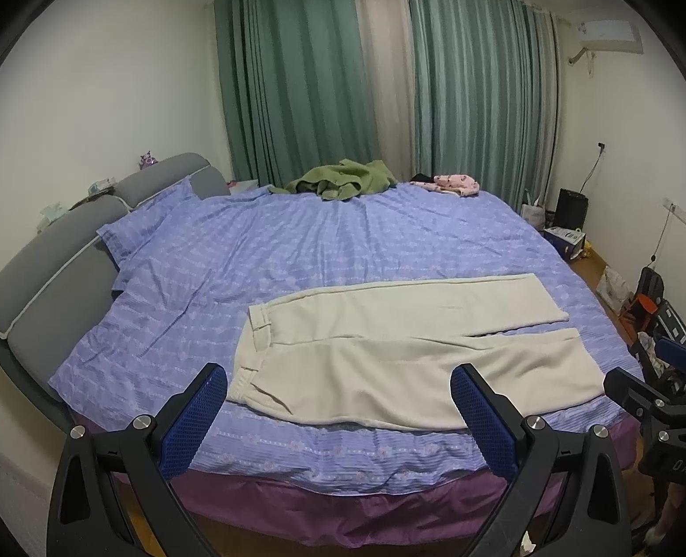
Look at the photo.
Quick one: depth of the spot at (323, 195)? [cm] Roughly 153.4cm
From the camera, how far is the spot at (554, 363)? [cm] Roughly 49.6cm
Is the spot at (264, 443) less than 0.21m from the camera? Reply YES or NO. NO
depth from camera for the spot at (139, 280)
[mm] Roughly 758mm
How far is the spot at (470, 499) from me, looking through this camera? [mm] Roughly 363mm
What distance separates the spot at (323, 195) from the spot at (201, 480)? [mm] Roughly 1470mm
